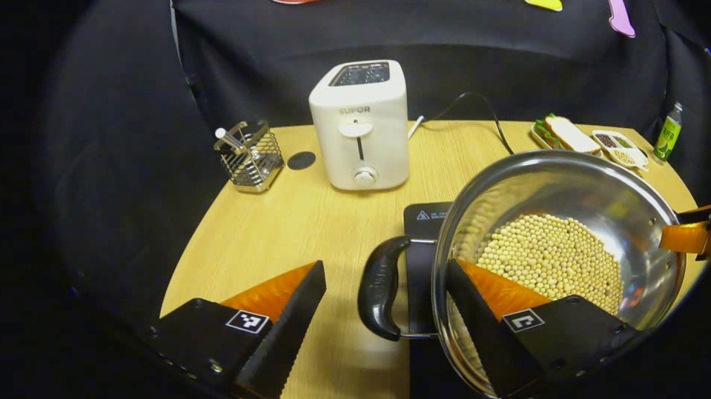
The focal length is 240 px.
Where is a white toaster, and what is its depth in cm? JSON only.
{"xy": [358, 95], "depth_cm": 24.0}
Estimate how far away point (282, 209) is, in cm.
30.1
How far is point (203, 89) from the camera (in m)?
0.458
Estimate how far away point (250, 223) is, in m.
0.279
